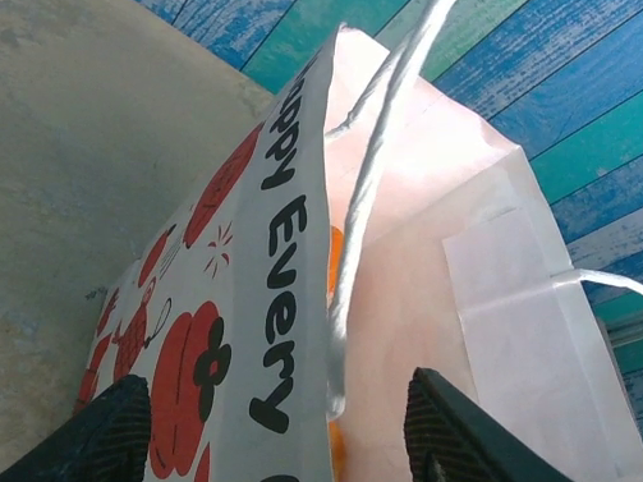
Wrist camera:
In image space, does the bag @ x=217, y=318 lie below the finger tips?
no
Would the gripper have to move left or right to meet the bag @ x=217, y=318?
left
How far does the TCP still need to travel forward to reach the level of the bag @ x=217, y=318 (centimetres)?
5.1 cm
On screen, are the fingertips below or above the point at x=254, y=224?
below
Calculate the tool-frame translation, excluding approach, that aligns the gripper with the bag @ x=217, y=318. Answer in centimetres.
1.8 cm to the left, then 2.1 cm down
